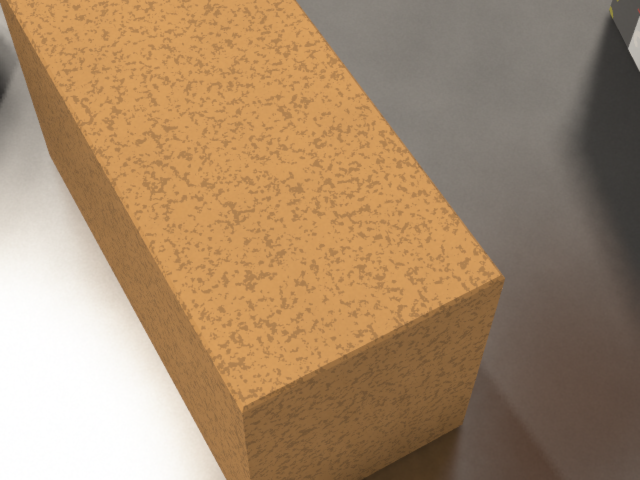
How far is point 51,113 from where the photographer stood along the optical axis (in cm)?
30.9

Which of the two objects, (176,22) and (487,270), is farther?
(176,22)

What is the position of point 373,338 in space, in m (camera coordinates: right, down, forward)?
(0.011, 0.021, 0.240)

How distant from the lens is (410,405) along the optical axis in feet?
0.925

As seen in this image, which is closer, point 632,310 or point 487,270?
point 487,270

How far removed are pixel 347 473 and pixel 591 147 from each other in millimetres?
142

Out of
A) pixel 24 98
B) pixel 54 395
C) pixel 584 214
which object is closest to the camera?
pixel 54 395

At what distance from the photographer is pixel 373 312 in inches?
9.56

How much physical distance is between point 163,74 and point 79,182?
0.189ft

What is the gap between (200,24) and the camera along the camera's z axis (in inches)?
11.27

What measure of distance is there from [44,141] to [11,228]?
3.4 cm

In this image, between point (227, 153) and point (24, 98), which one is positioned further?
point (24, 98)

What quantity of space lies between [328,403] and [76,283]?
119 millimetres

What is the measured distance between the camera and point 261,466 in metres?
0.261

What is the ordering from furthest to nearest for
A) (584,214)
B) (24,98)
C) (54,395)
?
(24,98), (584,214), (54,395)

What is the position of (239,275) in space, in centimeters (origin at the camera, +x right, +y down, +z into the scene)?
(-1.8, 0.8, 24.7)

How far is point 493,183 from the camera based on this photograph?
36.2cm

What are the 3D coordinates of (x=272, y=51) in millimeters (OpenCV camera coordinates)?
(-12, -47, 282)

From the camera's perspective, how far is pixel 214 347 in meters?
0.238

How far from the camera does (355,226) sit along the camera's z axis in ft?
0.835

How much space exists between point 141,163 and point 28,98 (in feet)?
0.434

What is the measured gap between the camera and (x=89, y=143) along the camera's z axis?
0.267m

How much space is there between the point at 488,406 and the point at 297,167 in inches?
4.00
